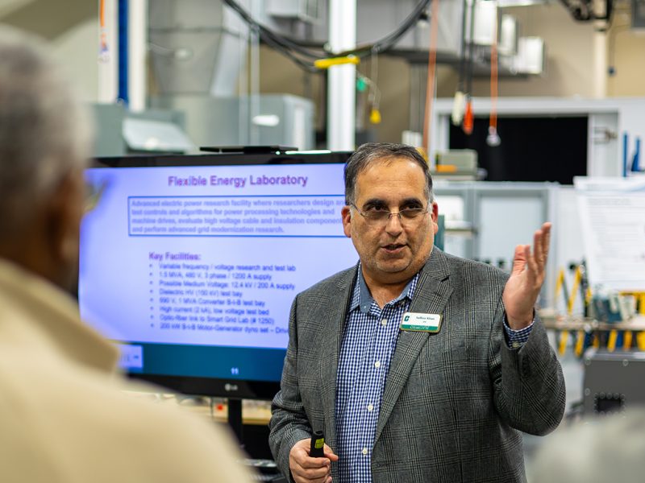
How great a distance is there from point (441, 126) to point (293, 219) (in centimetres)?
1091

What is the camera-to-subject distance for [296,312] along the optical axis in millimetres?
2589

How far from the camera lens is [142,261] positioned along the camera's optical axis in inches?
110

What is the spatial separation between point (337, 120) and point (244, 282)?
3.77m

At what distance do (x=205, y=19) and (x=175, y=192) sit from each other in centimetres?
624

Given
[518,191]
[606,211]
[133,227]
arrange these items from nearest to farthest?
1. [133,227]
2. [606,211]
3. [518,191]

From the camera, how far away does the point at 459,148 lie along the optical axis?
1551cm

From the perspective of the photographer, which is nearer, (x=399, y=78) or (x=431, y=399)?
(x=431, y=399)

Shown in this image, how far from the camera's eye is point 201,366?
2.77m

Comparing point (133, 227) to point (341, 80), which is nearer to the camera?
point (133, 227)

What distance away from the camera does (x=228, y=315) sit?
2.75m

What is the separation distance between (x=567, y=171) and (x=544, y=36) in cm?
280

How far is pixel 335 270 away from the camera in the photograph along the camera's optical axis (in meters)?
2.69

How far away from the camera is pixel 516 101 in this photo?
14.0 metres

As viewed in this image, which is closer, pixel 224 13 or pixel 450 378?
pixel 450 378

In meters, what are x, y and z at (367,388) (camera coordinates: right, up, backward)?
(0.10, -0.34, -2.43)

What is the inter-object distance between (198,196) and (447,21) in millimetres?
10498

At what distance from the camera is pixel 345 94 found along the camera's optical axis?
20.9ft

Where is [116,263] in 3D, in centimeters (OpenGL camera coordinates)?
(-57, -6, -282)

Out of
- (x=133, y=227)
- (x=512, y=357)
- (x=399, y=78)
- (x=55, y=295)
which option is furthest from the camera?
(x=399, y=78)

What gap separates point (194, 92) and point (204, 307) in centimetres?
634

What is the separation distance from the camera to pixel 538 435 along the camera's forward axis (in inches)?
91.3

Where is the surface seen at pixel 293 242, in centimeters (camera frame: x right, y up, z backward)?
(-7, 0, -268)
